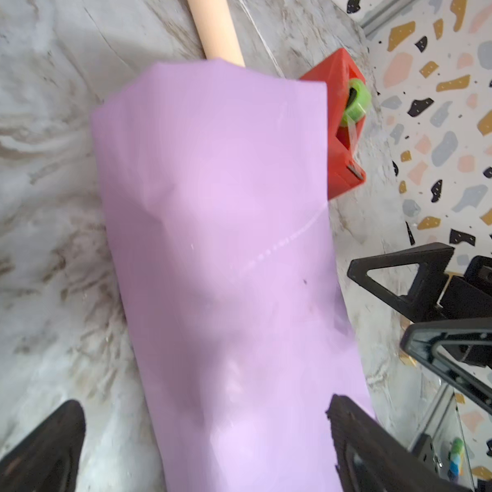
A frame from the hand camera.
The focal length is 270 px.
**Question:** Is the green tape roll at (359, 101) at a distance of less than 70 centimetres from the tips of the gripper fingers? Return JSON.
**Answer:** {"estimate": true}

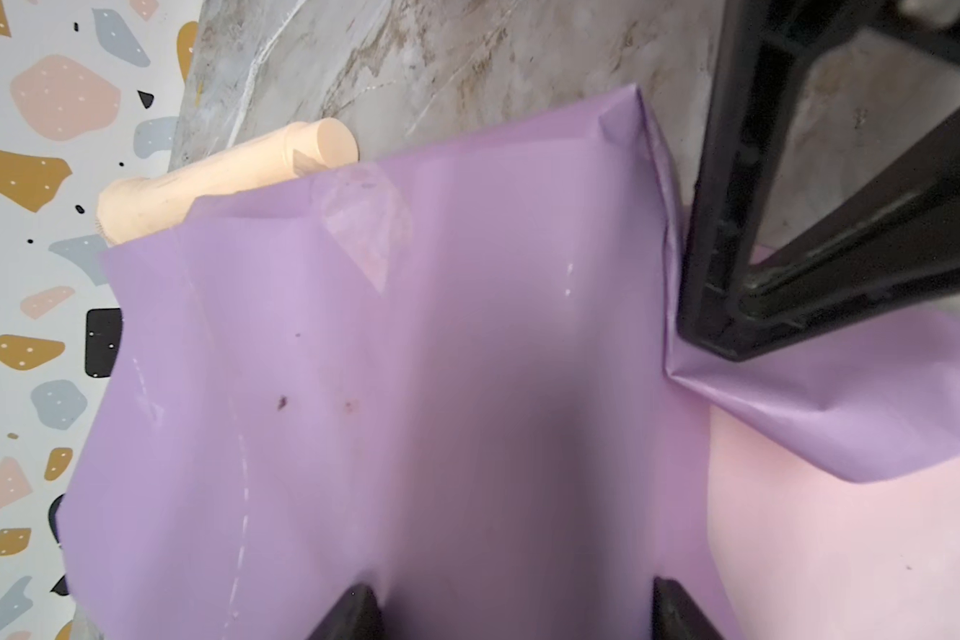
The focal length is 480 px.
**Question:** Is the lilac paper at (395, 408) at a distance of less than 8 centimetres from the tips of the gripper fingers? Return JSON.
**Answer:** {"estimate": true}

